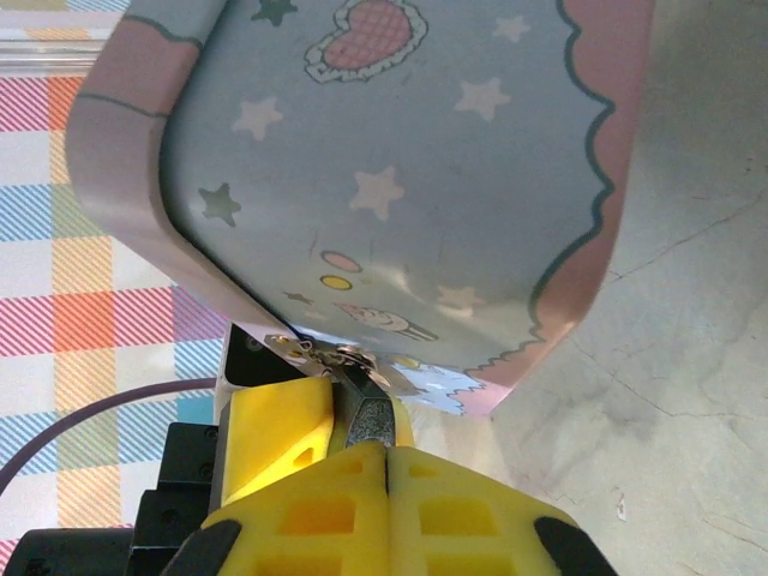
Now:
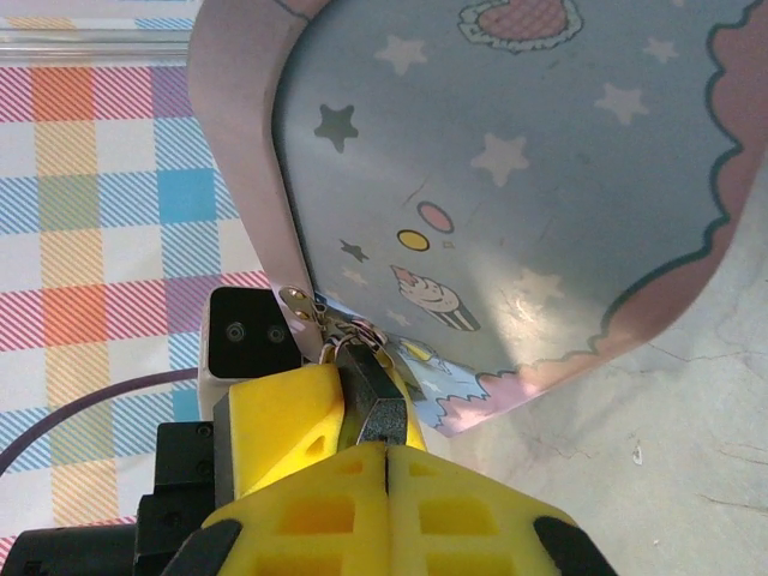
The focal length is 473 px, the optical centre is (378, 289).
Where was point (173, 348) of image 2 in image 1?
[178, 356]
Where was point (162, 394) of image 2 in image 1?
[168, 402]
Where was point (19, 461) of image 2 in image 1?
[28, 466]
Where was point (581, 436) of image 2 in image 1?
[567, 479]
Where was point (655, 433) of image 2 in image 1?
[639, 489]
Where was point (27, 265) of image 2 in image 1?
[38, 272]
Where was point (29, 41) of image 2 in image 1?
[45, 52]
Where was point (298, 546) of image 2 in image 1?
on the gripper
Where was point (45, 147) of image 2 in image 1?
[58, 155]
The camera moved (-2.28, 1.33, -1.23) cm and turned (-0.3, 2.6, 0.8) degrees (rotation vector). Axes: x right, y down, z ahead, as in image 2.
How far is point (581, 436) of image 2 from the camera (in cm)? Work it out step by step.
In image 1: (567, 479)
Lens distortion: small
Without the rotation = (567, 479) rotated by (0.3, -2.6, -0.8) degrees = (545, 470)
Parallax in x = 545 - 581 = -36 px
Pixels from centre = 545 - 378 = 167 px
Depth = (focal length * move right - pixels from centre * move ahead) / parallax = (473 * (-2.28) - 167 * (-1.23)) / (-36) = (-1078.44 - (-205.41)) / (-36) = -873.03 / (-36) = 24.3 cm
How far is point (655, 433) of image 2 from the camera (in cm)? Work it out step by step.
In image 1: (639, 489)
Lens distortion: small
Without the rotation = (639, 489) rotated by (0.3, -2.6, -0.8) degrees = (614, 478)
Parallax in y = 478 - 433 = 45 px
Pixels from centre = 478 - 289 = 189 px
Depth = (focal length * move down - pixels from centre * move ahead) / parallax = (473 * 1.33 - 189 * (-1.23)) / 45 = (629.09 - (-232.47)) / 45 = 861.56 / 45 = 19.1 cm
